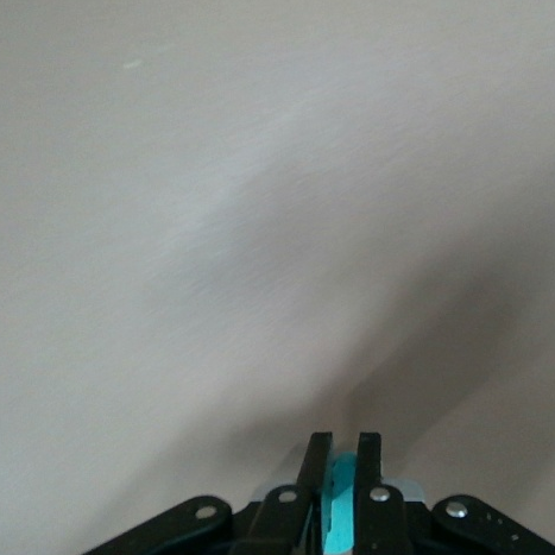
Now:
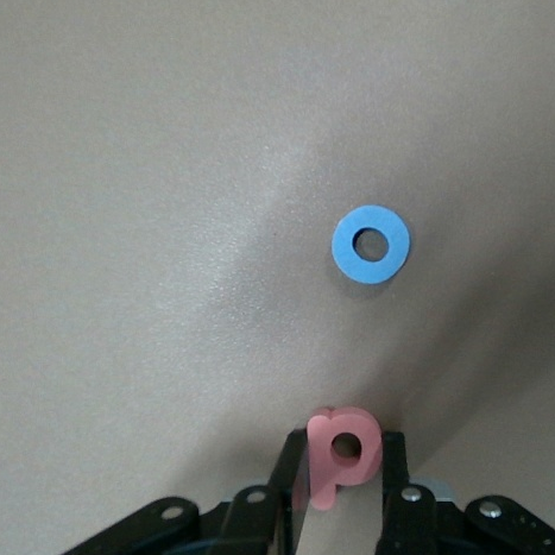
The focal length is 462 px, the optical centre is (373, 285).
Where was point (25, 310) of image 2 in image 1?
[372, 316]
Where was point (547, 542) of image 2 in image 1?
on the gripper
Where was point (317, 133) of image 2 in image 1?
out of view
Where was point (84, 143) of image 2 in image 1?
[457, 171]
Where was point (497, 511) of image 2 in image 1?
on the gripper
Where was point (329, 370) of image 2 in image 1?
out of view
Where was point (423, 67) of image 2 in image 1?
out of view
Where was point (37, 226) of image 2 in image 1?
[398, 241]
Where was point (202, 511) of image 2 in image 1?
on the gripper
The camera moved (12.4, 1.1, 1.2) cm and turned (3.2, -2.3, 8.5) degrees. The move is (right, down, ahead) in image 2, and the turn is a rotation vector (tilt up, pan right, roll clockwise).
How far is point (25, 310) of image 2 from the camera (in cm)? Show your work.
In image 1: (372, 316)
Lens distortion: small
With the camera's turn undone = (372, 316) rotated by (-3.2, 2.3, -8.5) degrees = (397, 340)
Parallax in x = 397 - 25 = 372 px
Pixels from centre = 397 - 373 = 24 px
Depth = (focal length × move right - pixels from centre × move ahead) / parallax = (462 × 12.4 - 24 × 1.2) / 372 = (5728.8 - 28.8) / 372 = 5700 / 372 = 15.3 cm
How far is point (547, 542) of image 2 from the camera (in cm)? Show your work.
In image 1: it moves with the camera, so can't triangulate
Estimated depth ≈ 9.7 cm
